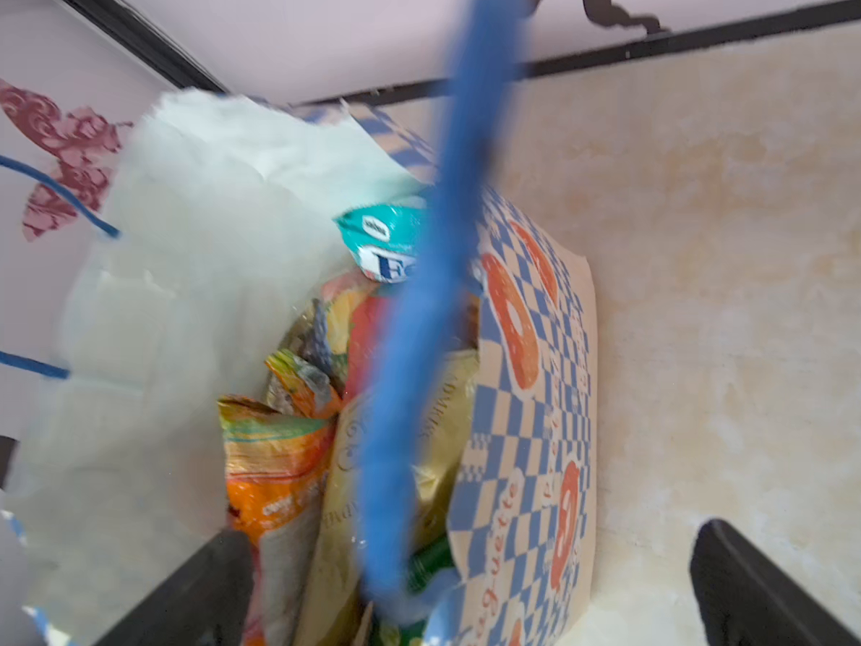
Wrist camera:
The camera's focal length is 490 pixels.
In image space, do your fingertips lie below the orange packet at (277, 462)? yes
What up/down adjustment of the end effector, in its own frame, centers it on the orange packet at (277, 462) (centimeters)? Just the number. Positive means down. 10
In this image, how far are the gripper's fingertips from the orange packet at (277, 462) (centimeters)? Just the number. 19
